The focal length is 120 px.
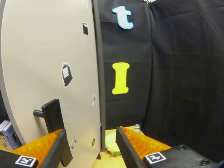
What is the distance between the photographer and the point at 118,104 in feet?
3.909

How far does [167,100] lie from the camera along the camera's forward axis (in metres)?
1.101

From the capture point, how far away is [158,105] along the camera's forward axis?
121.2cm

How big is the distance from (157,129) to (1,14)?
1.474 m

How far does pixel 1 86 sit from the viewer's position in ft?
0.351

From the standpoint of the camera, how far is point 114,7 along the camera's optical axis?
0.969 m

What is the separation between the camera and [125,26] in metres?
1.038

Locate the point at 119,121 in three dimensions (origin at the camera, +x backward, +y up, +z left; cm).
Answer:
(-125.2, -44.6, -9.1)

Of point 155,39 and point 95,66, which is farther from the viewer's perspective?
point 155,39

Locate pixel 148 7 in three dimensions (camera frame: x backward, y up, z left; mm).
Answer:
(-1059, 922, -449)

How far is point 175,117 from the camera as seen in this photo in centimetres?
101.5

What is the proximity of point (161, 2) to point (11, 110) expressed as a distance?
54.63 inches

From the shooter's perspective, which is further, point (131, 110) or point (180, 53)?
point (131, 110)

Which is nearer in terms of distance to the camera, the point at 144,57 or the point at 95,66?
the point at 95,66

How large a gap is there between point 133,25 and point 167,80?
0.680 m

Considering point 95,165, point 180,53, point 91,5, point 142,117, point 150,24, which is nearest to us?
point 91,5

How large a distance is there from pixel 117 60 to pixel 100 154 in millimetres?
871

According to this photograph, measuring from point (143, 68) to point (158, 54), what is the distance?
0.226 m

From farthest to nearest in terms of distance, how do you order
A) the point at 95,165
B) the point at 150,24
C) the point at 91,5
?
the point at 150,24 > the point at 95,165 > the point at 91,5

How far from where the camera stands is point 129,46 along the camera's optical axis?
1.098 metres

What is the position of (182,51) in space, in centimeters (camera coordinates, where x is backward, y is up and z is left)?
(-88.7, 29.7, -60.8)

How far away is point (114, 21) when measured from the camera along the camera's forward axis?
0.999m

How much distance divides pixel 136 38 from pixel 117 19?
0.899 feet
